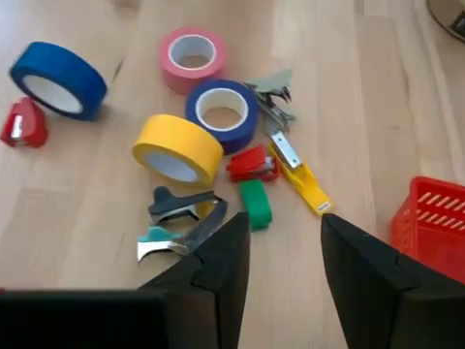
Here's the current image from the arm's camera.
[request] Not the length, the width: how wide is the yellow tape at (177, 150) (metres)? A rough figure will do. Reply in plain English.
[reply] A gripper closing on the yellow tape at (177, 150) needs an opening of about 0.06m.
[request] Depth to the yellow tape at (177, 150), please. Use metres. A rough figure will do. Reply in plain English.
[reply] Looking through the camera, the yellow tape at (177, 150) is about 0.20m away.
